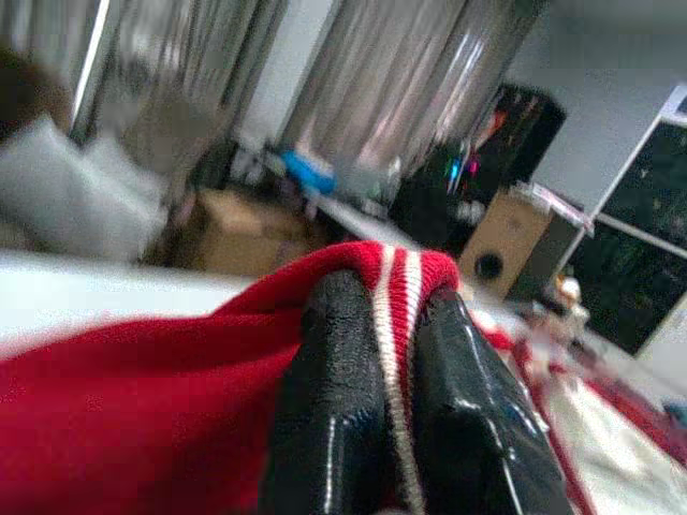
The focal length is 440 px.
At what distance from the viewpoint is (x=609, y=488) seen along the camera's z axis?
0.630m

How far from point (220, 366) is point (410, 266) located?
5.0cm

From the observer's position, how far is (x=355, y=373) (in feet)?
0.197

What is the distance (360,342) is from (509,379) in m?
0.022

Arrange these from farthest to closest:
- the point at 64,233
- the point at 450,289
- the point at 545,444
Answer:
the point at 64,233 → the point at 450,289 → the point at 545,444

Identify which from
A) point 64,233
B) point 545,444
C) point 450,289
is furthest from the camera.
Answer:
point 64,233

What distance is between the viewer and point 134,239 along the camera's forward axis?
958mm

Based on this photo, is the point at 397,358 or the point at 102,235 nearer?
the point at 397,358

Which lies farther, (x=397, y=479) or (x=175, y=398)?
(x=175, y=398)

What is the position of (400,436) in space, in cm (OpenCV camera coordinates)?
(0.7, 2.6, 6.3)

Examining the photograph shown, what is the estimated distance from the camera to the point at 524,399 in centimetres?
6.2

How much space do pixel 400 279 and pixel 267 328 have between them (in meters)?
0.035

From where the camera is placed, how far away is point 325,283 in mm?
80

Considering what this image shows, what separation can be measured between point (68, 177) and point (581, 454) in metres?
1.102

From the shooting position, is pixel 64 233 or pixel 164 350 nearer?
pixel 164 350

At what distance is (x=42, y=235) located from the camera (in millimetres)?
903

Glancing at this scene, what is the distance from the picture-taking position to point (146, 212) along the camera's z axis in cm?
102.9

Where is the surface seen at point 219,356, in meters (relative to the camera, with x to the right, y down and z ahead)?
(-0.030, 0.023, 0.100)

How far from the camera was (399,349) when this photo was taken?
0.069 metres

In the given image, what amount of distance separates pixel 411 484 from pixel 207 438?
0.049 metres

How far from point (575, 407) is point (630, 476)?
113mm

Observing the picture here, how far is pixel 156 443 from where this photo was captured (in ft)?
0.302

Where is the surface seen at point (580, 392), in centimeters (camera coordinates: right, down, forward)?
(39.9, 23.2, 74.8)
